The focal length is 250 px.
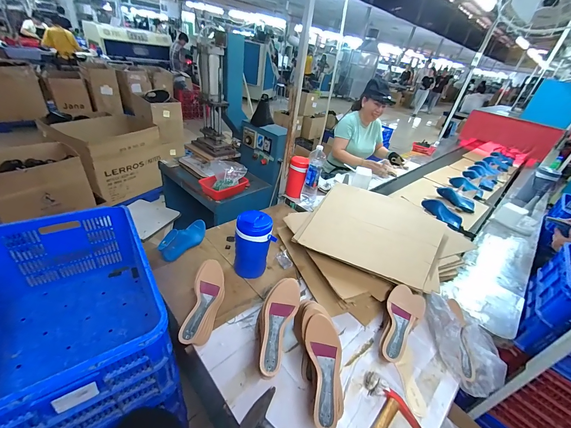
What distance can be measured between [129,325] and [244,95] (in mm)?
1296

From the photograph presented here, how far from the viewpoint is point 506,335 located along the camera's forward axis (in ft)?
2.840

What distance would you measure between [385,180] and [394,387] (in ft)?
4.802

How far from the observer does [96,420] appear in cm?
64.5

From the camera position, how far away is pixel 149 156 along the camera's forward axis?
96.52 inches

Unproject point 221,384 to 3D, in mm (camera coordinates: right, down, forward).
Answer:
(-163, 434, 639)

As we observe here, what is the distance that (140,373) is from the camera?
0.640 m

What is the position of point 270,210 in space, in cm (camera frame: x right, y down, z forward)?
(-8.2, -2.1, 136.7)

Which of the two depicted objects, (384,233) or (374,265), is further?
(384,233)

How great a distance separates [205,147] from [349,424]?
53.35 inches

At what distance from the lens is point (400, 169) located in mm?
2152

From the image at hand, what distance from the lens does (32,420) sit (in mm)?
524

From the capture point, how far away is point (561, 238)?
1.285m

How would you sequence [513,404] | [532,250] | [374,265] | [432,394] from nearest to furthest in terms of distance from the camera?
[432,394], [374,265], [513,404], [532,250]

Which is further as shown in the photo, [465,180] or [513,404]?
[465,180]

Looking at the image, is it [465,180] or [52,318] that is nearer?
[52,318]

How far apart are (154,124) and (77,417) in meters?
2.407

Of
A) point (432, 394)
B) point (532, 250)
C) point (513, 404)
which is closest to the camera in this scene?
point (432, 394)

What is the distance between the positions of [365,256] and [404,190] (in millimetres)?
1071

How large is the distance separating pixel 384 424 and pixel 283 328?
321mm

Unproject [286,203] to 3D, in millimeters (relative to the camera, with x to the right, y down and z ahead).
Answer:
(5, -61, 1454)

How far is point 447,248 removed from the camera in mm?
1143

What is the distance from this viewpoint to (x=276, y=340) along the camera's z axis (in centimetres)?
61.8
